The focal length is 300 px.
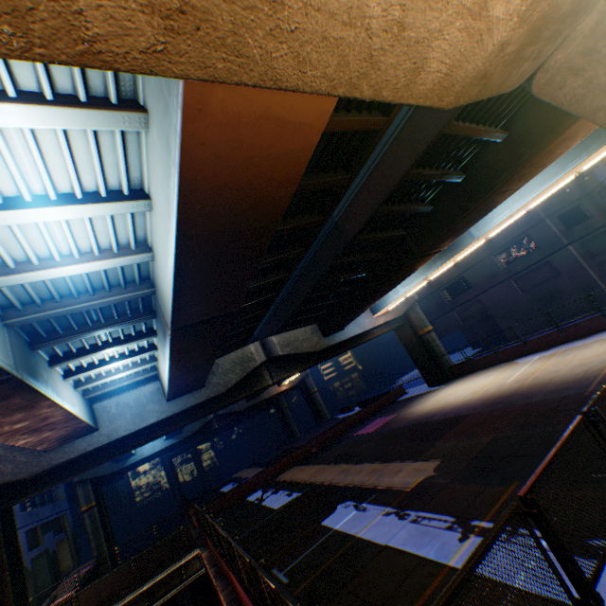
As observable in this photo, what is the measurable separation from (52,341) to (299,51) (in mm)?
9901

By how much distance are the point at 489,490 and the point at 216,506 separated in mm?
20046

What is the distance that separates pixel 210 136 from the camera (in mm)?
3768

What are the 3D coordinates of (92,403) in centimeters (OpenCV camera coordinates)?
(-1077, 515, 1548)

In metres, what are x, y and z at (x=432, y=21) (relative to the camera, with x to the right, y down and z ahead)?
(1.20, -2.61, 2.80)

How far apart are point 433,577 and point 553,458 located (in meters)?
4.22

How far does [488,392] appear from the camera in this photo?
56.3ft

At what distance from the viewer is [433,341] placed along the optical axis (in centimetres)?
2777

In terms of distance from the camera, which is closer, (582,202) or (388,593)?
(388,593)

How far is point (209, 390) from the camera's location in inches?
710

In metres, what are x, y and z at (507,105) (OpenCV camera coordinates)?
(6.34, -6.10, 9.37)

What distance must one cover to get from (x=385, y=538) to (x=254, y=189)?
9638 mm

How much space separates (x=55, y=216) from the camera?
5.16m

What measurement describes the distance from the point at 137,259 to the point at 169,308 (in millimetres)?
1354

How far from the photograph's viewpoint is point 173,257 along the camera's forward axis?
5625mm

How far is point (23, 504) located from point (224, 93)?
3859 centimetres

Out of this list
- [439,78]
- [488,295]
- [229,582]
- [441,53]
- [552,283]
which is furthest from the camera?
[488,295]

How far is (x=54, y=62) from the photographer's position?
1.87 meters

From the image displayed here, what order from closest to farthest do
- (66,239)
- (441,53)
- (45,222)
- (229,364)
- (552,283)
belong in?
(441,53) → (45,222) → (66,239) → (229,364) → (552,283)

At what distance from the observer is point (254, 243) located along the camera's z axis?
6.48 meters

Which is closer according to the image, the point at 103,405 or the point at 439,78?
the point at 439,78

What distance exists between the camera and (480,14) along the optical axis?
2.98 meters

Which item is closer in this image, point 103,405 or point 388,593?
point 388,593
